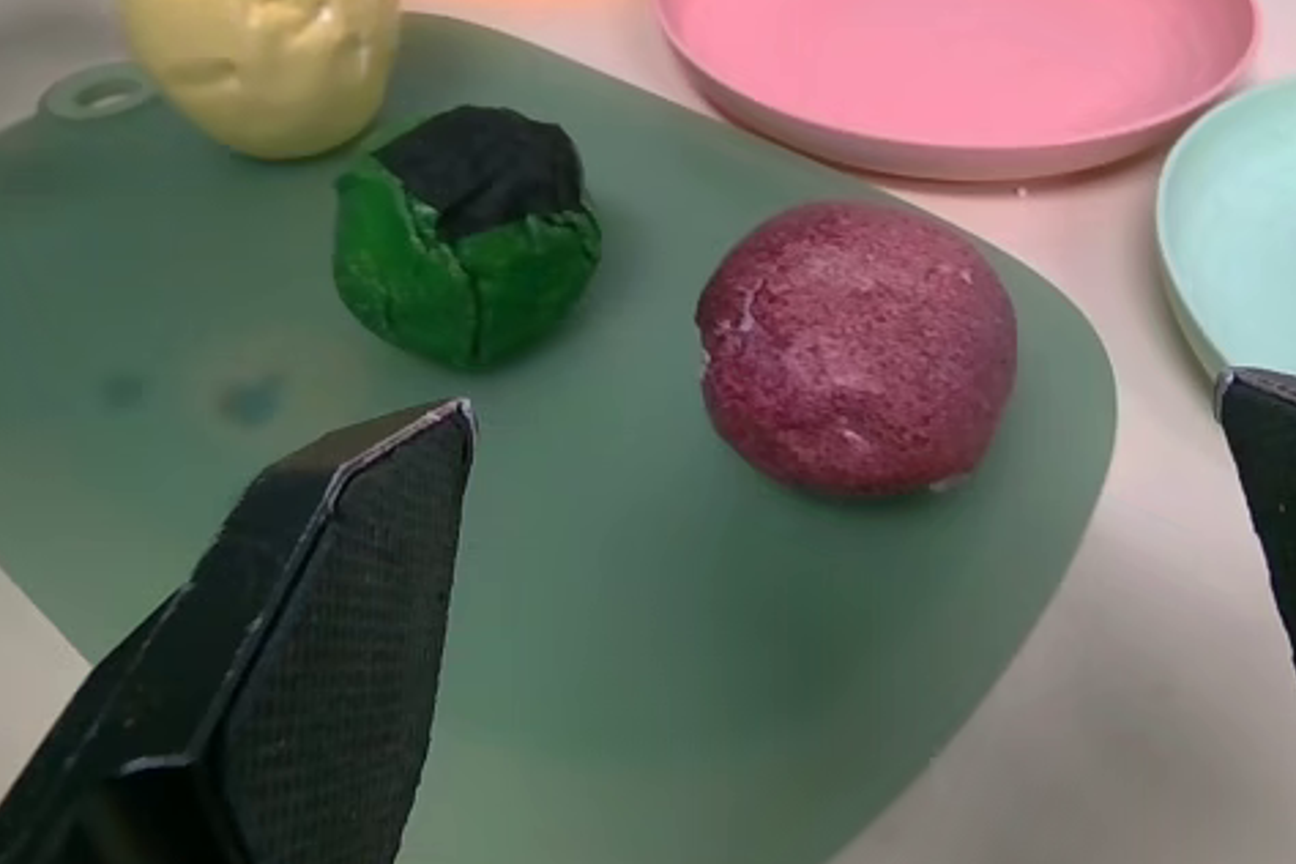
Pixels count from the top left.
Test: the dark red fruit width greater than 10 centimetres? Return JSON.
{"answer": false}
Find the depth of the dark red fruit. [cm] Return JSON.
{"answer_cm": 19.2}
